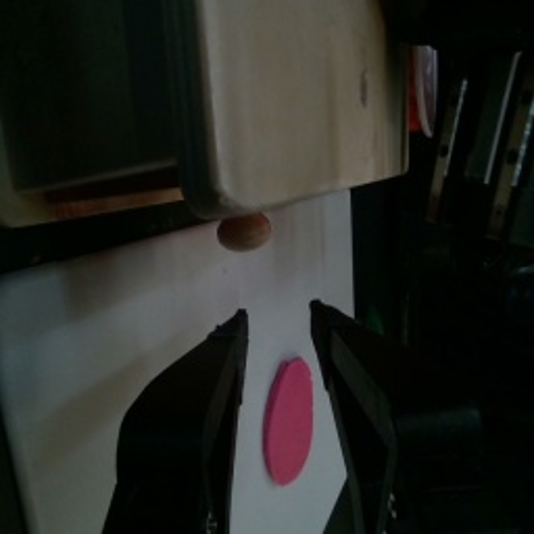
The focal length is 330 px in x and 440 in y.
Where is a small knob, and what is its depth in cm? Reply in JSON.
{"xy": [243, 230], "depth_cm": 14.1}
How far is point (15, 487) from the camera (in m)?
0.122
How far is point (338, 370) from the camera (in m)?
0.109
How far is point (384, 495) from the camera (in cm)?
8.0
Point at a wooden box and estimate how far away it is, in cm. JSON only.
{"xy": [282, 94], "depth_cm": 6.5}
